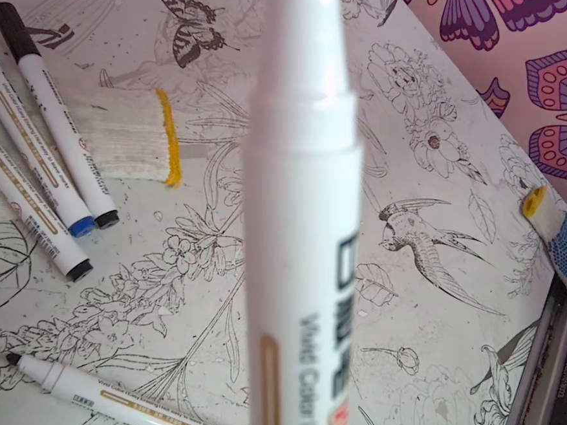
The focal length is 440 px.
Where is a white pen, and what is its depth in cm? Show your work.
Location: (303, 149)
Edges: (245, 224), (358, 223)
Size in pixels = sqrt((358 - 245)**2 + (224 - 223)**2) = 113 px
Actual size ~ 1.2 cm
Depth = focal length * actual size / size in pixels = 440 * 1.2 / 113 = 4.7 cm
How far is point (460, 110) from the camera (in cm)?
55.4
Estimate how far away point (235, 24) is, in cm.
40.1
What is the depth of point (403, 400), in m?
0.317
